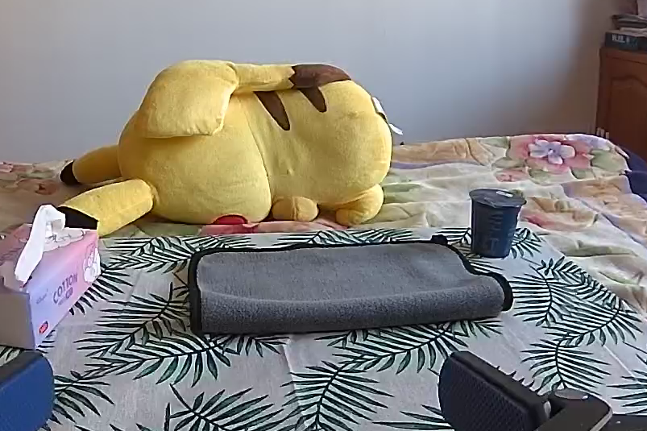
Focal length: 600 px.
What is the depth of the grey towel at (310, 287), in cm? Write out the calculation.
Physical size ≈ 28.7 cm
Opposite edges: (188, 294), (504, 278)
Size in pixels = √((504 − 188)² + (294 − 278)²) = 316 px
Distance from the camera = focal length × physical size / size in pixels = 600 × 28.7 / 316 = 54.5 cm
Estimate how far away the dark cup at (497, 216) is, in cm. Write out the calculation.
Physical size ≈ 7.8 cm
Opposite edges: (497, 189), (497, 258)
Size in pixels = 258 − 189 = 69 px
Distance from the camera = focal length × physical size / size in pixels = 600 × 7.8 / 69 = 67.8 cm
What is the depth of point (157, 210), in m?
0.779
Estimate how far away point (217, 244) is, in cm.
68.3
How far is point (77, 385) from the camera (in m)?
0.408
